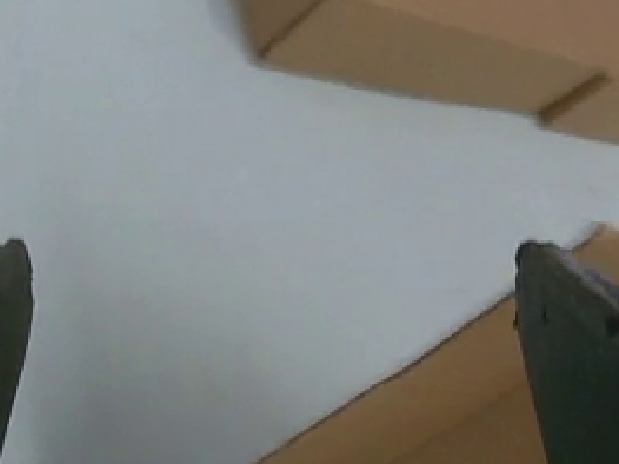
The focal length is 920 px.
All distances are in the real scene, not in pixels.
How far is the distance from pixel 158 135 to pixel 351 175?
117 mm

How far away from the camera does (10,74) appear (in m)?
0.356

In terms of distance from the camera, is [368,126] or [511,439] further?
[368,126]

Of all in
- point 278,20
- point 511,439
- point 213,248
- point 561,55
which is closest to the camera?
point 511,439

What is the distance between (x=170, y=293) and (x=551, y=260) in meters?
0.244

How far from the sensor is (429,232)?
0.496m

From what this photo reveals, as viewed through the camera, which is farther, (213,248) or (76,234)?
(213,248)

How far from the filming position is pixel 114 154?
1.226 feet

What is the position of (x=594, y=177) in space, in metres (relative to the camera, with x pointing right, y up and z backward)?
(0.204, 0.040, -0.666)

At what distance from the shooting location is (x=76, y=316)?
328 millimetres

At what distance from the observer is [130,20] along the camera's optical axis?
1.362 feet

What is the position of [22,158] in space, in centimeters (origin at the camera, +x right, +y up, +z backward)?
(-10.8, 2.8, -34.2)

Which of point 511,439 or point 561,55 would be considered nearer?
point 511,439

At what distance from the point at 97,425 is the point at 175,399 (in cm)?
3.5

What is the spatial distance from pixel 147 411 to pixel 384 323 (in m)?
0.143

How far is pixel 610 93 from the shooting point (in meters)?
0.625

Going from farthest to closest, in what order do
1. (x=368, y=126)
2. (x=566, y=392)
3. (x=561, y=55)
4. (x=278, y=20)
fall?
(x=561, y=55), (x=368, y=126), (x=278, y=20), (x=566, y=392)

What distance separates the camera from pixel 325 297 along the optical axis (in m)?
0.420

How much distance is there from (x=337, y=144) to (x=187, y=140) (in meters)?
0.101

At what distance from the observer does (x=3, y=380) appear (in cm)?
13.6

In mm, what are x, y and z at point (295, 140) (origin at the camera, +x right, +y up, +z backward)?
(-7, 46, -455)

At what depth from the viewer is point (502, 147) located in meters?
0.595

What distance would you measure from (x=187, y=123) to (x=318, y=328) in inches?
4.25
